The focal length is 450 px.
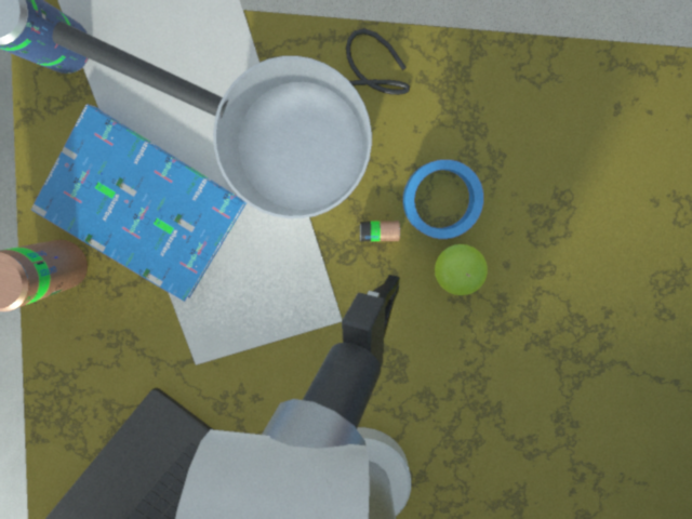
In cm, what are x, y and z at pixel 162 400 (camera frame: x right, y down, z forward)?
(-25.2, 19.4, 62.3)

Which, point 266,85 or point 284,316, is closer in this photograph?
point 266,85

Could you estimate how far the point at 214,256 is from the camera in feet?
1.972

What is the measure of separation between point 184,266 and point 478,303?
1.288 ft

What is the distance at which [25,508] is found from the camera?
0.968m

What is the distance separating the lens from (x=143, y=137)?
570mm

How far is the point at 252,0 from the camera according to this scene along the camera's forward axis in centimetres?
117.2

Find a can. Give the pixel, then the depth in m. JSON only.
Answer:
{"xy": [39, 271], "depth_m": 0.508}

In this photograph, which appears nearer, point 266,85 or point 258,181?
point 266,85

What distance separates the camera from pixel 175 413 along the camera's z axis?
0.626 meters

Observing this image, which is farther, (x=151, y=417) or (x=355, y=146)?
(x=151, y=417)

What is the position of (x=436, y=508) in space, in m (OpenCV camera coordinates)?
(0.132, 0.365, 0.663)

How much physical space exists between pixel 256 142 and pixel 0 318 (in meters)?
0.660

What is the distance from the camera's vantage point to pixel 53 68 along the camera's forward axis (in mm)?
539

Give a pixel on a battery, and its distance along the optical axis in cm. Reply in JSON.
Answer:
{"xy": [380, 230], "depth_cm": 57.3}

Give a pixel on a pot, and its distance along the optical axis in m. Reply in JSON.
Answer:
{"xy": [266, 125], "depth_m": 0.572}

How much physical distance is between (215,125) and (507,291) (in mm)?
423

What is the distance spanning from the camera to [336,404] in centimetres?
35.9

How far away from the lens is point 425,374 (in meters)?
0.630

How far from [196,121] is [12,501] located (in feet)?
2.958
